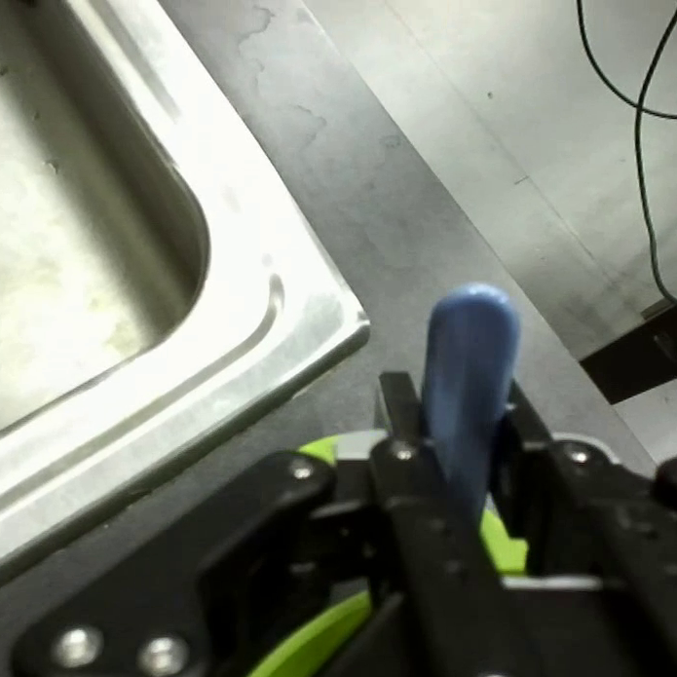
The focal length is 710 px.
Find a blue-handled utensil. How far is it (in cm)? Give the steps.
Position in the image: (470, 342)
Opposite edges: (422, 395), (505, 406)
Size in pixels = √((505 − 422)² + (406 − 395)²) = 84 px
Real size ≈ 1.7 cm
Depth = focal length × real size / size in pixels = 710 × 1.7 / 84 = 14.4 cm
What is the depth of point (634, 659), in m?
0.08
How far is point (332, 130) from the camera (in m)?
0.30
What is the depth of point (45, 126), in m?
0.42
